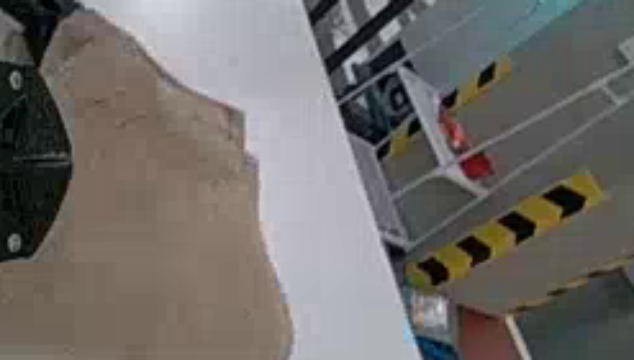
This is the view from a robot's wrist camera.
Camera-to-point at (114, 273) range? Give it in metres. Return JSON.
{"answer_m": 0.28}
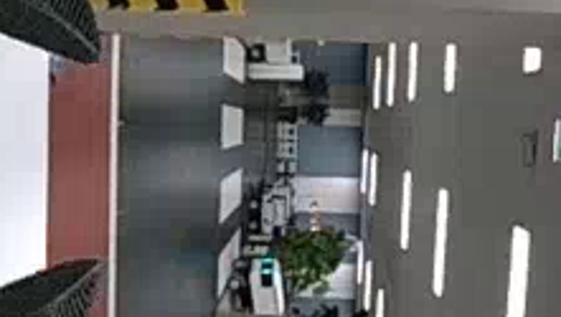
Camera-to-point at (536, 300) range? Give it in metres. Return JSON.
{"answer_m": 3.78}
